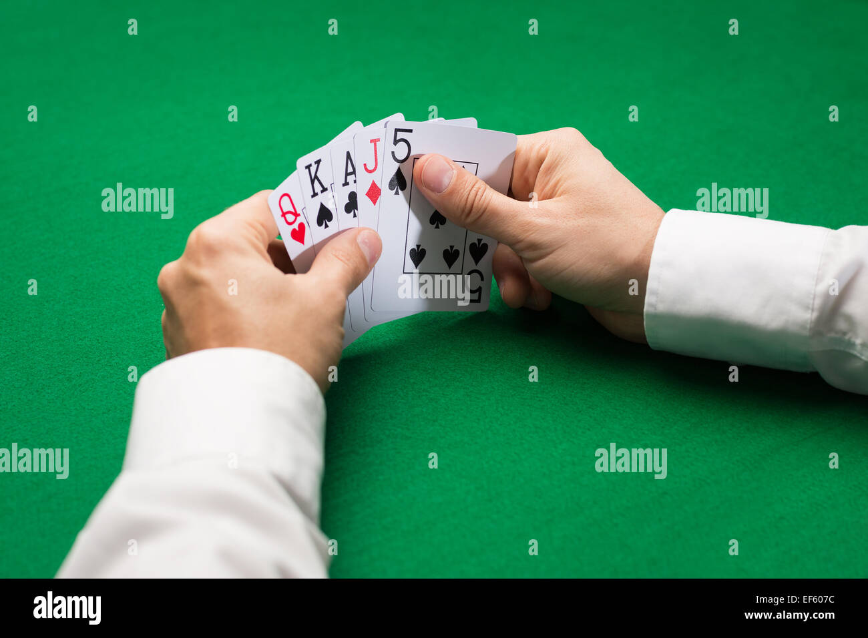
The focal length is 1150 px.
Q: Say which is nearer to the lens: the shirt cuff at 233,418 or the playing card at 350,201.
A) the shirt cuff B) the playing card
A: A) the shirt cuff
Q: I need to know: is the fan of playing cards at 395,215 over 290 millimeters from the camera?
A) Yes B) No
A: A) Yes
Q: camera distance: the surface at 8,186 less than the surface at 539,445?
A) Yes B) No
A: B) No
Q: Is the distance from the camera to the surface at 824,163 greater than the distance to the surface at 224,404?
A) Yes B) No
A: A) Yes
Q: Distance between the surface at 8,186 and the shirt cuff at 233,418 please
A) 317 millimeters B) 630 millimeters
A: A) 317 millimeters
